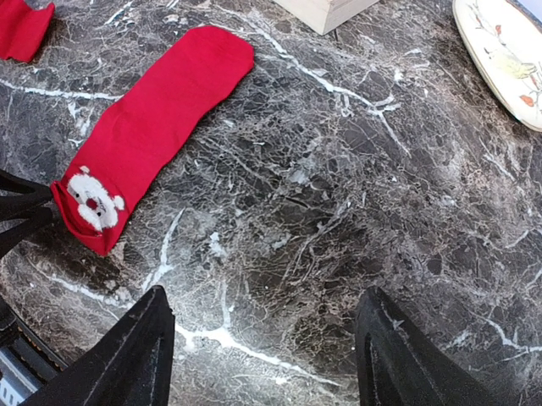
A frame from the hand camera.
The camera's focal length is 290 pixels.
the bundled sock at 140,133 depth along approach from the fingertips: 15.5 cm
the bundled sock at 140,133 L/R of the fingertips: Left
